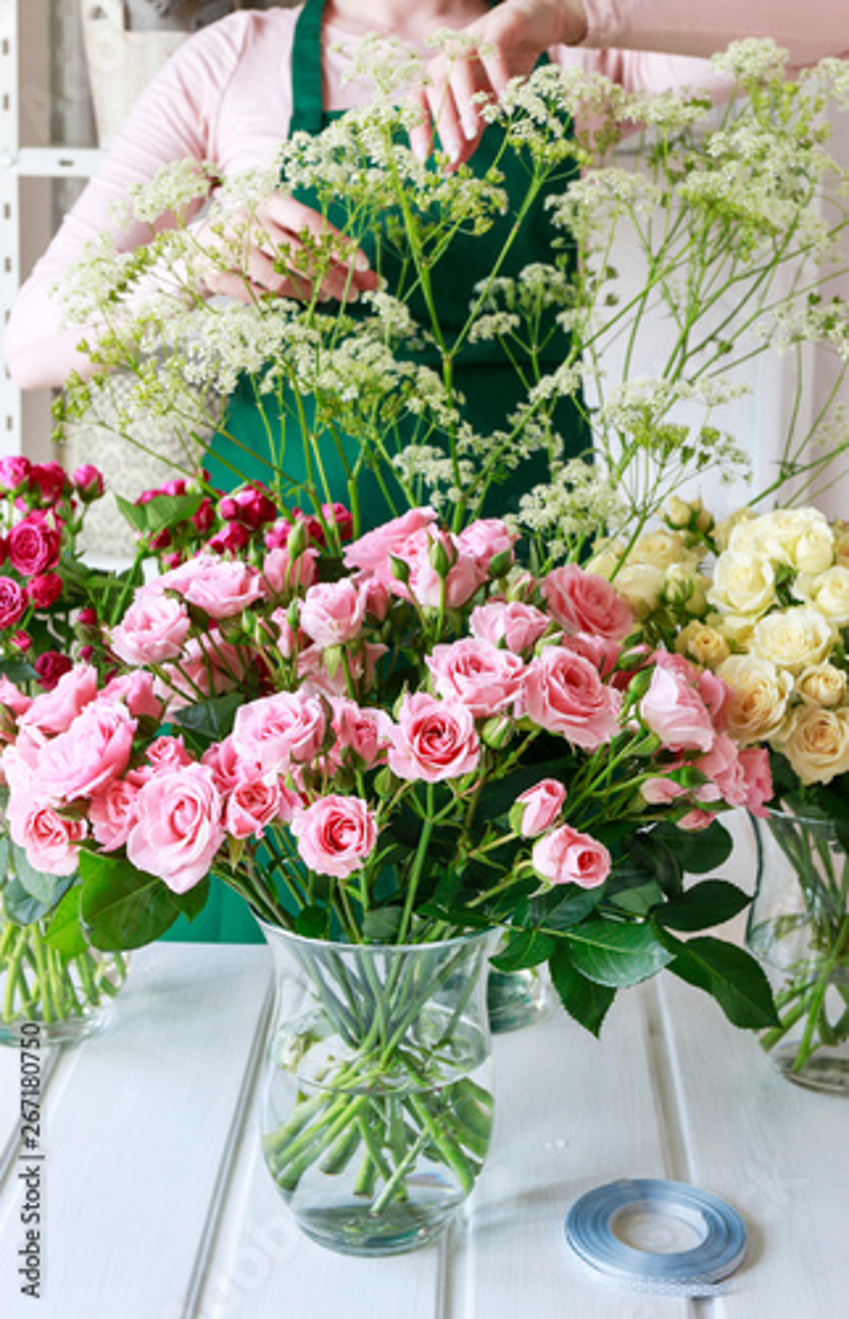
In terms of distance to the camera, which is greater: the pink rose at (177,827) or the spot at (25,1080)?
the spot at (25,1080)

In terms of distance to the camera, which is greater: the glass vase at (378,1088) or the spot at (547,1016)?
the spot at (547,1016)

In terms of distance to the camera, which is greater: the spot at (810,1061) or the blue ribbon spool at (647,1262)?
the spot at (810,1061)

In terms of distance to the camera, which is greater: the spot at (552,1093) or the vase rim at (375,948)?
the spot at (552,1093)

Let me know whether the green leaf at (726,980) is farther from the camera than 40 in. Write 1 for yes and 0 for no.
1

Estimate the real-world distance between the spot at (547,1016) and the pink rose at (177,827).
roughly 54.5 cm

